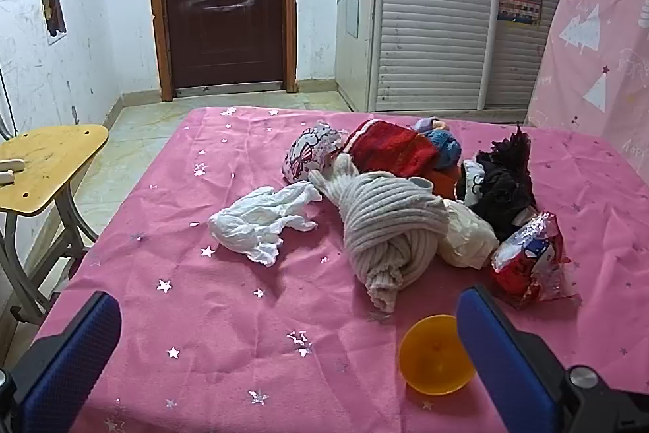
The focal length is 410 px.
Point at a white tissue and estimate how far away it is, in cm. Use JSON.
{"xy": [251, 226], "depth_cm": 28.4}
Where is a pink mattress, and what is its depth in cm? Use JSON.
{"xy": [208, 387], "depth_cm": 19.1}
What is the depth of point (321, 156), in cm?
31.8
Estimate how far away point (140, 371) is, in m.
0.20
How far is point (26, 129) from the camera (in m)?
1.24
